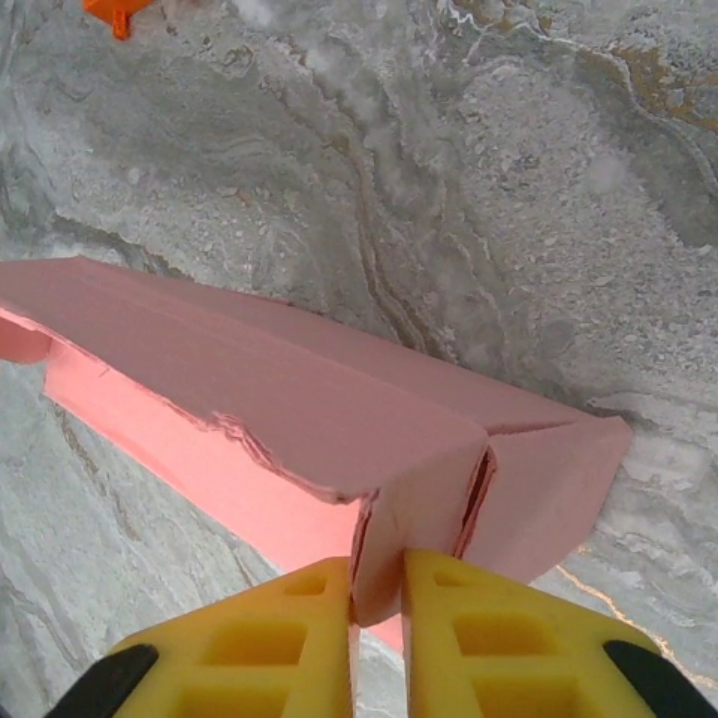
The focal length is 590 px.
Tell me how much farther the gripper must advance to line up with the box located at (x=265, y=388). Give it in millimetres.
21 millimeters
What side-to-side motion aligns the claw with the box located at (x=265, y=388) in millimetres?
20 millimeters to the left
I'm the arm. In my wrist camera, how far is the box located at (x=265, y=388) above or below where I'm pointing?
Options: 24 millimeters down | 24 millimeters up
24 millimeters up
